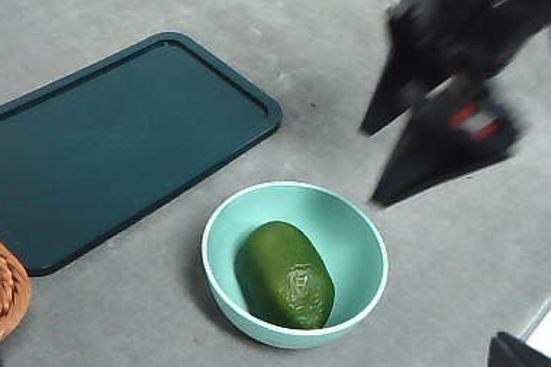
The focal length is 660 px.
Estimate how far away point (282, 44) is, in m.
0.657
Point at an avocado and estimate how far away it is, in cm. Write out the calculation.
Pixel: (287, 286)
Endpoints: (243, 295), (324, 263)
Size in the image = sqrt((324 - 243)^2 + (295 - 263)^2) = 87 px
Actual size: about 5.9 cm
Depth = focal length * actual size / size in the image = 660 * 5.9 / 87 = 44.8 cm
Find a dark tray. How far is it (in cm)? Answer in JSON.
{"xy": [68, 163], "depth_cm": 51.9}
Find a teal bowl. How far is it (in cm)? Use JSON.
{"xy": [345, 238], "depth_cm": 46.0}
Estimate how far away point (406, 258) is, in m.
0.497
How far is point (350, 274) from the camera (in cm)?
44.8
